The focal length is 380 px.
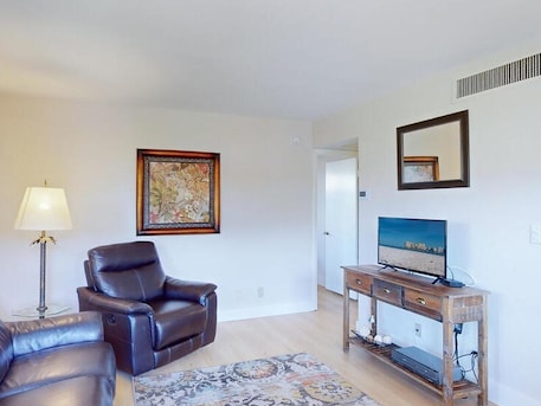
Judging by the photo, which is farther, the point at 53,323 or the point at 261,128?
the point at 261,128

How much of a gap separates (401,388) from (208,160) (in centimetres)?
287

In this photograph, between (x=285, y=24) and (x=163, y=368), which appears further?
(x=163, y=368)

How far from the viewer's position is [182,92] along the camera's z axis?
3479mm

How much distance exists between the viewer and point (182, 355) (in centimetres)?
311

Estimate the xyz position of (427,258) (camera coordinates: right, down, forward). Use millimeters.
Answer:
(1162, 414, 2909)

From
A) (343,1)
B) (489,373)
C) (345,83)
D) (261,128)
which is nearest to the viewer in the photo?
(343,1)

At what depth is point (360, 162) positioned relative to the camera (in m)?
3.98

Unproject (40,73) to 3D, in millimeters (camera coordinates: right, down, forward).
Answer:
(-1852, -1039, 2884)

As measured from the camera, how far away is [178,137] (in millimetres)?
4130

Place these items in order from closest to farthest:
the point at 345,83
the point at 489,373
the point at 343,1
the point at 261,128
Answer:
the point at 343,1 → the point at 489,373 → the point at 345,83 → the point at 261,128

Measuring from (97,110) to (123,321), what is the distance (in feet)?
7.32

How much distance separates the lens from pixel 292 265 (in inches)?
188

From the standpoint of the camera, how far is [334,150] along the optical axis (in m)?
5.37

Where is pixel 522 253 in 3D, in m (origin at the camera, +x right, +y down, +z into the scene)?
(1.62, 0.33, 2.58)

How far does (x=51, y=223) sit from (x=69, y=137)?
126 centimetres

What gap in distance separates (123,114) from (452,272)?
342 cm

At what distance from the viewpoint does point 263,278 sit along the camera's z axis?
4585 mm

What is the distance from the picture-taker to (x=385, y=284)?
9.94ft

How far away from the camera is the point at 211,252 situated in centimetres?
430

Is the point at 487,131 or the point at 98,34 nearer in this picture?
the point at 98,34

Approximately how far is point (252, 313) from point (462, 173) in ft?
8.96

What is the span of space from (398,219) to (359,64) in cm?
127
